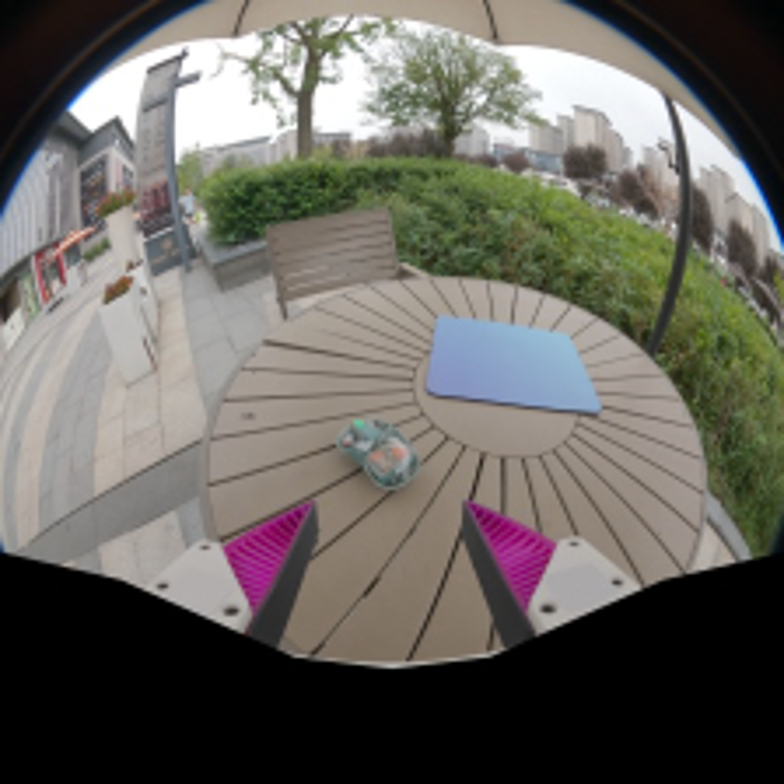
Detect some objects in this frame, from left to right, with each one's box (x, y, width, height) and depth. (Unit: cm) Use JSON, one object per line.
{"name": "white planter", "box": [130, 266, 31, 77], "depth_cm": 204.7}
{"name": "wooden bench", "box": [266, 210, 147, 108], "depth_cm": 103.2}
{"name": "blue laptop", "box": [427, 315, 175, 98], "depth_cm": 45.5}

